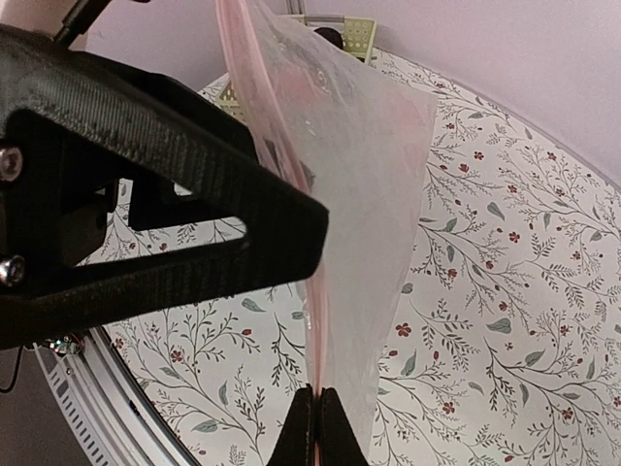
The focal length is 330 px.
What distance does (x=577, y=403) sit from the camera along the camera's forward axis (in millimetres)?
273

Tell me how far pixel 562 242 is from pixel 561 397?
8.36 inches

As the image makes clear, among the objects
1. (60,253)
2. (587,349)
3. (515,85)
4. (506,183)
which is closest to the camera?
(60,253)

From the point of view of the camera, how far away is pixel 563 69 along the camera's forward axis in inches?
14.85

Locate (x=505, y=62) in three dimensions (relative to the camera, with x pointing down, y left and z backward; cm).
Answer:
(-29.2, -33.5, -45.5)

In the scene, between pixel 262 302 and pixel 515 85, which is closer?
pixel 262 302

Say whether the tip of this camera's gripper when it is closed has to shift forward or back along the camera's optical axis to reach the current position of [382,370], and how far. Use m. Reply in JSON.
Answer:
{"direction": "forward", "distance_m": 0.240}

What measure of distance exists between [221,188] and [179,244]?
16.23 inches

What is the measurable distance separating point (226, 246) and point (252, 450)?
13.30 inches

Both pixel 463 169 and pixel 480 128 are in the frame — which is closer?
pixel 463 169

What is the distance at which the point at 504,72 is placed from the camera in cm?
47.0

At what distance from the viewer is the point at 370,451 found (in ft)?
0.96

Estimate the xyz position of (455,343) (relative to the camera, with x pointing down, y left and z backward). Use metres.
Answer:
(0.127, -0.163, -0.337)

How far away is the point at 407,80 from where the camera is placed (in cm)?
55.2

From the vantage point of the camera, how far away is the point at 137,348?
1.207 ft

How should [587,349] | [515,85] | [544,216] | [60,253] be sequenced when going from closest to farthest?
[60,253], [587,349], [544,216], [515,85]

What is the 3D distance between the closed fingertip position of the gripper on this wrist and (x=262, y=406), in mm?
277

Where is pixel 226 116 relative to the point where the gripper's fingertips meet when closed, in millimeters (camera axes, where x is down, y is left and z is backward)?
(-97, 34, -26)

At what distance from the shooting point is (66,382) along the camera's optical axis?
0.35 metres

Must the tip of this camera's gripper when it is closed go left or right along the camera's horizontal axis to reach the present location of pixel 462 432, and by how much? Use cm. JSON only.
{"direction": "right", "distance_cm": 16.2}

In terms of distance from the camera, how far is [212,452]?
0.30m

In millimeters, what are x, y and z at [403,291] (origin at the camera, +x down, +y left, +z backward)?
(71, -107, -373)

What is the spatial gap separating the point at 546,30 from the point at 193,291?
1.901 feet

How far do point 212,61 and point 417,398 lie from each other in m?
0.72

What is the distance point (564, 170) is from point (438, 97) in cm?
25.4

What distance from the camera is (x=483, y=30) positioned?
0.44 m
